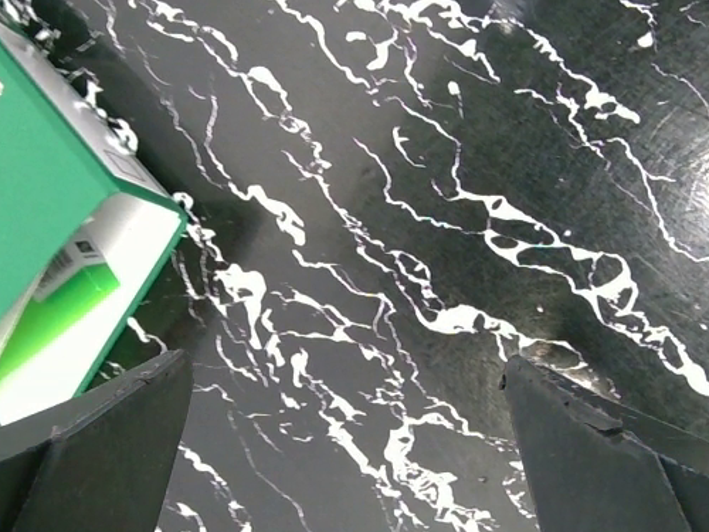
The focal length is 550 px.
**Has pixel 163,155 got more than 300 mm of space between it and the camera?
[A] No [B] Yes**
B

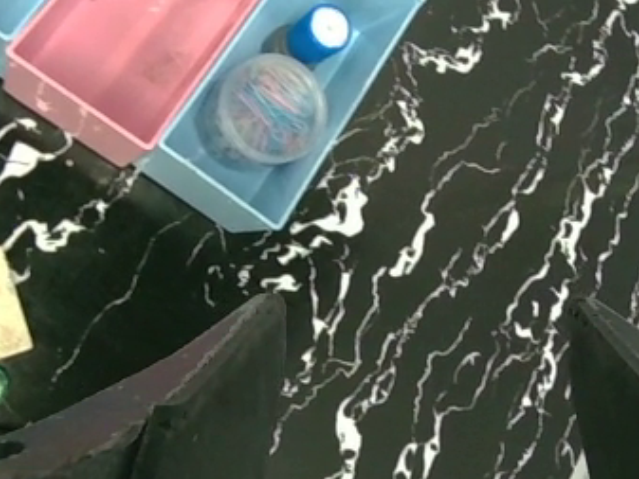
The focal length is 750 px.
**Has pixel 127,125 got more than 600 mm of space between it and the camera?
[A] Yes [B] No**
B

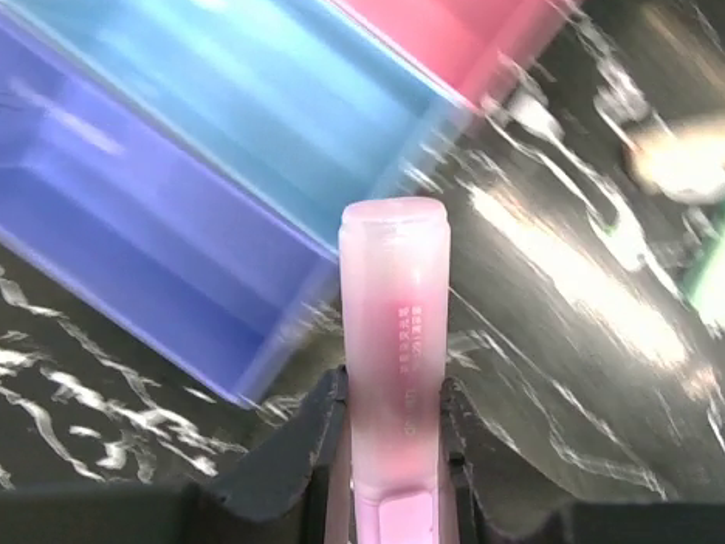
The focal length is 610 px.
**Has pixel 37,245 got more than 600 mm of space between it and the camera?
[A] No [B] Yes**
A

